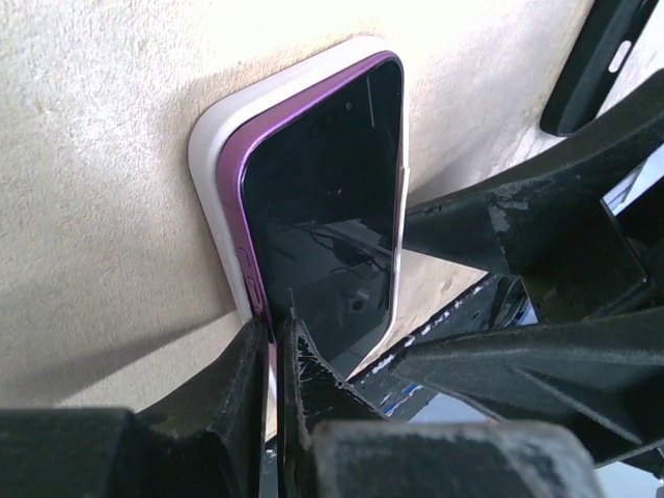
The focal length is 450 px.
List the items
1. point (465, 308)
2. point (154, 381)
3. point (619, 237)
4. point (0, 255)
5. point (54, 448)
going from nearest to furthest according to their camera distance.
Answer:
1. point (54, 448)
2. point (0, 255)
3. point (154, 381)
4. point (619, 237)
5. point (465, 308)

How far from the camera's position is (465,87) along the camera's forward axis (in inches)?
7.77

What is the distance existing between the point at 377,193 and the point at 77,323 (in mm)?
100

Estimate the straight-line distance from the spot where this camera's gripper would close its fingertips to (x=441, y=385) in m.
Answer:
0.061

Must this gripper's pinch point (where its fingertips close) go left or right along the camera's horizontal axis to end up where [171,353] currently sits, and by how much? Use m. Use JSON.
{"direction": "left", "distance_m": 0.034}

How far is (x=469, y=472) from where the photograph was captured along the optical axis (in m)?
0.031

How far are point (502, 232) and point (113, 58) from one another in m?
0.167

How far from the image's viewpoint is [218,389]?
0.084 meters

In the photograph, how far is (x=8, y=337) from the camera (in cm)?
9.8

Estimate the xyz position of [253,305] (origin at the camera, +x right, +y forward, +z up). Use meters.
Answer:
(-0.025, 0.140, -0.018)

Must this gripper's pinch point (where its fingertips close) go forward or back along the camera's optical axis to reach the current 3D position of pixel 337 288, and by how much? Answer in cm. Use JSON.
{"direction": "forward", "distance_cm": 1.8}

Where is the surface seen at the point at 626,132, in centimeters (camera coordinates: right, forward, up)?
(10.7, 17.1, 4.3)

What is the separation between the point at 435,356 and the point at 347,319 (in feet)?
0.149

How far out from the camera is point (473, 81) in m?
0.201

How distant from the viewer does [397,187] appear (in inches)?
6.42

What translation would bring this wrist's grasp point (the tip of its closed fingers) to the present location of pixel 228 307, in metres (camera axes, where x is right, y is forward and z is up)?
(-0.017, 0.005, 0.006)

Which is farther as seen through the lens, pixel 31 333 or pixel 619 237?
pixel 619 237

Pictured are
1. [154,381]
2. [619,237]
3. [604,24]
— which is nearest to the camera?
[154,381]

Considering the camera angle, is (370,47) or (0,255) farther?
(370,47)

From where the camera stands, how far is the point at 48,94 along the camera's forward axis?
82mm

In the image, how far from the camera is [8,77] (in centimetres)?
7.6

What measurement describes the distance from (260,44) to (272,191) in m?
0.037

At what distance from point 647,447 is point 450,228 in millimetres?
100

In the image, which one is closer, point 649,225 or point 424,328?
point 649,225

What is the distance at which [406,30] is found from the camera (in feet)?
0.493

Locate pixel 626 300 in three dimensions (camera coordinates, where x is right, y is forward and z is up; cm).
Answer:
(10.9, 17.3, -1.9)

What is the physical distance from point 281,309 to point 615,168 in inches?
5.46
